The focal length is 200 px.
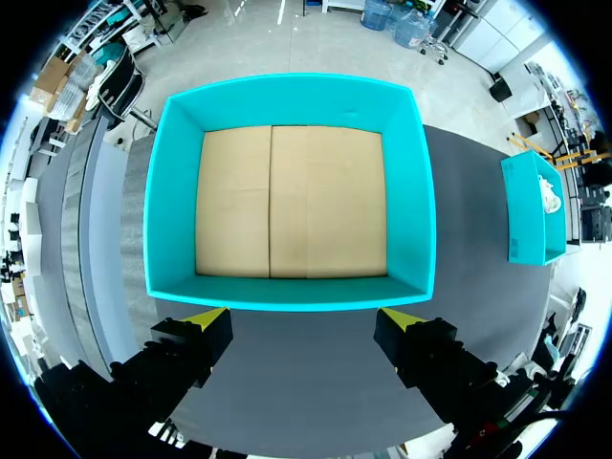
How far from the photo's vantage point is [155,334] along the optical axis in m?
0.058

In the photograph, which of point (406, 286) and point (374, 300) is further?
point (406, 286)

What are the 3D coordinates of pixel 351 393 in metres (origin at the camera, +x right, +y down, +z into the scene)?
(0.106, 0.360, 0.345)

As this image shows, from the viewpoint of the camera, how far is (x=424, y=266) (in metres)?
0.223

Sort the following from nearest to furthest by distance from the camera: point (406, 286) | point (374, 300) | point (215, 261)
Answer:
1. point (374, 300)
2. point (406, 286)
3. point (215, 261)

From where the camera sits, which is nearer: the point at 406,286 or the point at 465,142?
the point at 406,286

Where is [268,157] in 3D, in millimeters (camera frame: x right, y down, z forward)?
(-65, -138, 340)

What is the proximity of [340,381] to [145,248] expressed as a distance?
1.426 feet

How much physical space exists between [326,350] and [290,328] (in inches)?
3.39

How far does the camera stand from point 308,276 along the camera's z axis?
342 millimetres

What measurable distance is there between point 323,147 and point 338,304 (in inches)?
10.68

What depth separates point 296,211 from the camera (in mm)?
343

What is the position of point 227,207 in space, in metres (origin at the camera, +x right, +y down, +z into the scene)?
(-0.138, -0.047, 0.340)

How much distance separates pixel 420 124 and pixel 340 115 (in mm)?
145

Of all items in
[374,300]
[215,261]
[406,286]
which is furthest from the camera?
[215,261]

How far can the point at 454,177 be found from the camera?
1.154 ft

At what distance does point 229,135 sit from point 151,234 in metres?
0.237

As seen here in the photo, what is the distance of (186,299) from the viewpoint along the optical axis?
0.204 m

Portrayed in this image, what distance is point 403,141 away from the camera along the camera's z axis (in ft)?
0.855

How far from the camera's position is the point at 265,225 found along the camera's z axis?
0.340 meters

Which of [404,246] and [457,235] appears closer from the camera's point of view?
[404,246]

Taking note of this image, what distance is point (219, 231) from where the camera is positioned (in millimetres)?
340

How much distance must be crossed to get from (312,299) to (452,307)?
0.365 m
